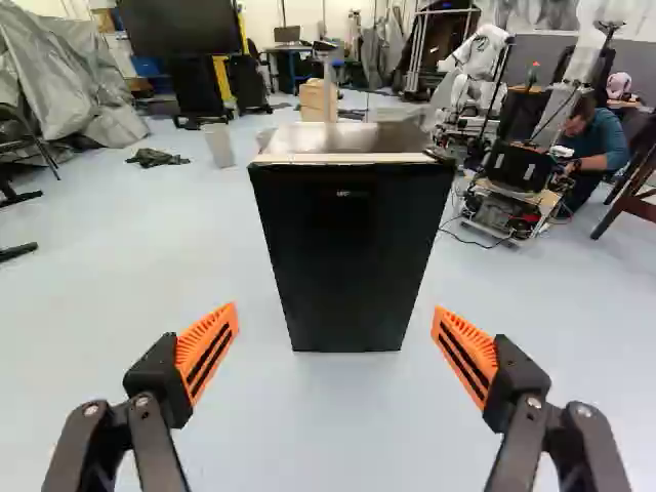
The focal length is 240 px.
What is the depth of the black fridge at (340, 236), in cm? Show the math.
Physical size ~ 45.4 cm
Edges: (264, 236), (435, 236)
Size in the image = 435 - 264 = 171 px
Distance from the camera = focal length * physical size / size in the image = 240 * 45.4 / 171 = 63.7 cm
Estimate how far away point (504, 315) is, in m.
1.205
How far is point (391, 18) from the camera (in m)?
6.437
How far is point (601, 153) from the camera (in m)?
1.634
